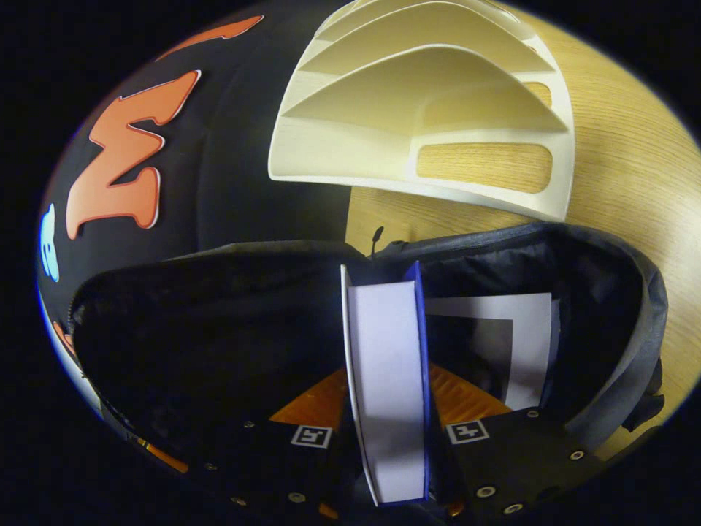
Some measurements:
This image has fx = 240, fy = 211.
<question>Which lies at the greater depth: the spot at column 386, row 340 or the spot at column 444, row 152?</question>
<answer>spot at column 444, row 152</answer>
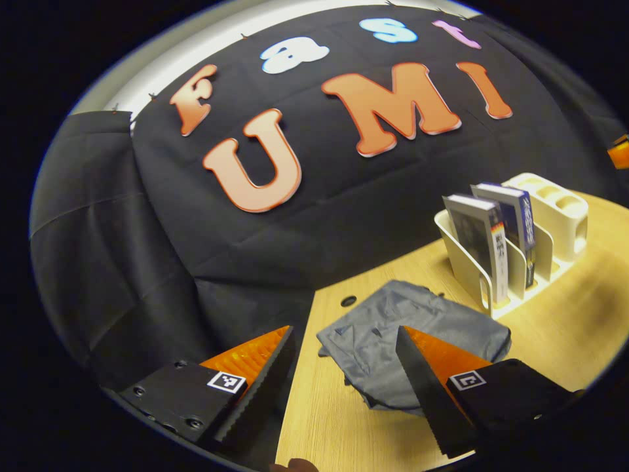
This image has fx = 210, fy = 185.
<question>Which lies at the greater depth: the spot at column 333, row 237 or the spot at column 398, row 391?</question>
<answer>spot at column 333, row 237</answer>
